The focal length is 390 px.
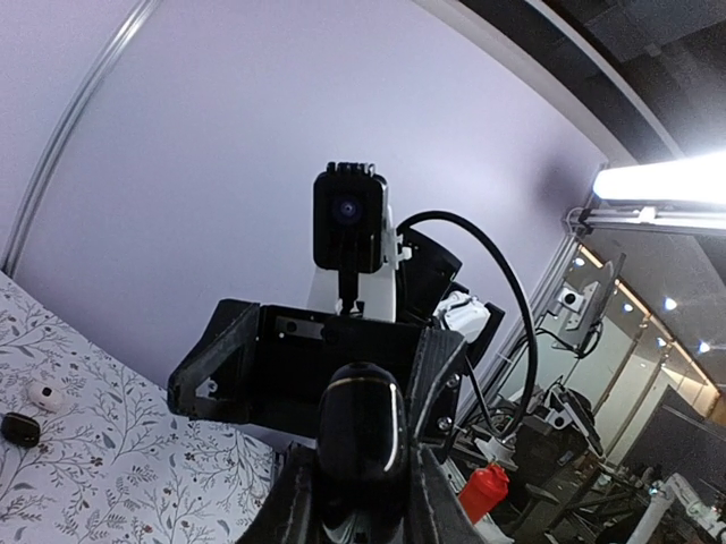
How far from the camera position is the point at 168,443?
513mm

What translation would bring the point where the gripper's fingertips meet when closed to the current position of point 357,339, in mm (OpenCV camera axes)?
(-1, -15, 98)

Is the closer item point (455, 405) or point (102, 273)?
point (455, 405)

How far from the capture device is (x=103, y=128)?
2.026 ft

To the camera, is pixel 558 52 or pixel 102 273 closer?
pixel 102 273

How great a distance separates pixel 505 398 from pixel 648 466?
9.692ft

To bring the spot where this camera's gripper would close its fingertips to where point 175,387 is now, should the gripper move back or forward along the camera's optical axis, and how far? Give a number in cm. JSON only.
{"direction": "forward", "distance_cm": 3.2}

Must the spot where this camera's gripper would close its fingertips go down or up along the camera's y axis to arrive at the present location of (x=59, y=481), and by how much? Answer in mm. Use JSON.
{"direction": "down", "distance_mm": 201}

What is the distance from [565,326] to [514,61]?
1.979 meters

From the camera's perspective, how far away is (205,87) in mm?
642

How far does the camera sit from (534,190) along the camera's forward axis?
75.6 centimetres

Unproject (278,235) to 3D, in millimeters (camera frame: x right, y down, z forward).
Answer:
(-147, -57, 693)

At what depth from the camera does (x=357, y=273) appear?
20.9cm

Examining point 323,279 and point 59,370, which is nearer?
point 323,279

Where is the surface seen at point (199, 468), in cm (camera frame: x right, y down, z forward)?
(-24.7, 31.1, 50.6)

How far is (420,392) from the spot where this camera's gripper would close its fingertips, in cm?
4.5

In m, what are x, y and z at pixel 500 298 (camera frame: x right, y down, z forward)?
(0.296, 0.067, 0.772)

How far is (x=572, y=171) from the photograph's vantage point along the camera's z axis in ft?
2.514

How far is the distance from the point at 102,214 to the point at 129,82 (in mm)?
270

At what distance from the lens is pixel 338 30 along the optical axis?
2.183ft

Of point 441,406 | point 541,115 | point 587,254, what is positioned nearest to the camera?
point 441,406

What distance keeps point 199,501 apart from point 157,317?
1.199ft

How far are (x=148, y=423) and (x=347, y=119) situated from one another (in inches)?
25.12

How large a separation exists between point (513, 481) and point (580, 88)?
2.430m

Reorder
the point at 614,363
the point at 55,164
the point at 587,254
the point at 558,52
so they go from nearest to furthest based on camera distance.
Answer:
the point at 55,164 < the point at 587,254 < the point at 558,52 < the point at 614,363

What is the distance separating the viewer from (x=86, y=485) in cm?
33.6

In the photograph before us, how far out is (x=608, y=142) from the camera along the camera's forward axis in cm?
220.3
